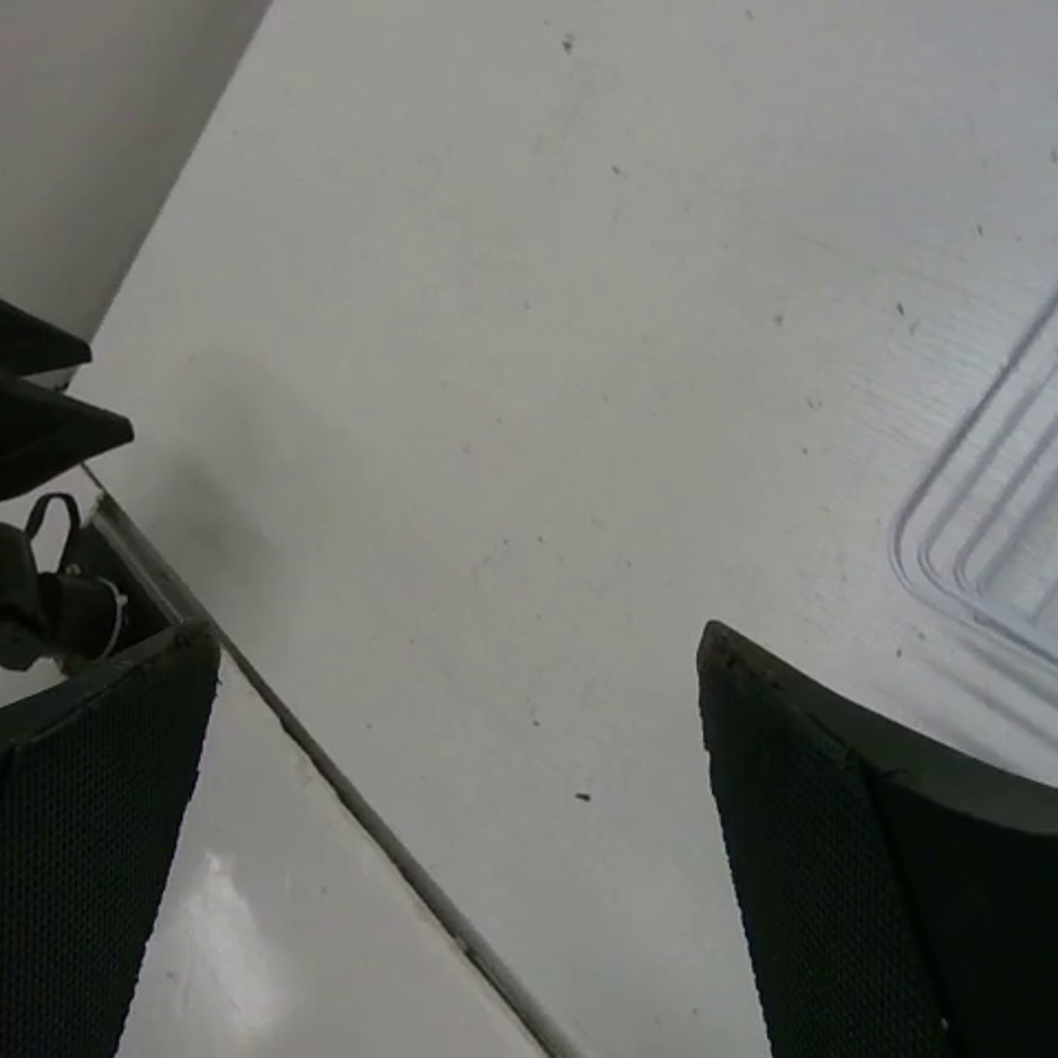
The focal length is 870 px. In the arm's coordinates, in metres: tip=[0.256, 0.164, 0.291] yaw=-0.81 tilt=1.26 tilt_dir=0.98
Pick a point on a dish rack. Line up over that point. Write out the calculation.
Dish rack: at (1028, 534)
Going straight down, the gripper lands at: (829, 743)
Error right in the picture ≈ 0.087 m
Error up in the picture ≈ 0.078 m
Picture right, in the arm's axes = (cos(yaw), sin(yaw)) = (cos(-0.81), sin(-0.81)) = (0.689, -0.724)
Picture up, in the arm's axes = (-sin(yaw), cos(yaw)) = (0.724, 0.689)
Move = error right × picture right + error up × picture up = 0.087 × (0.689, -0.724) + 0.078 × (0.724, 0.689) = (0.116, -0.009) m
Target = tip + move = (0.256, 0.164) + (0.116, -0.009) = (0.372, 0.155) m
Distance to move = √(0.116² + (-0.009)²) = 0.116 m
Already lined up (within 0.02 m)? 0.116 ≥ 0.02, so no
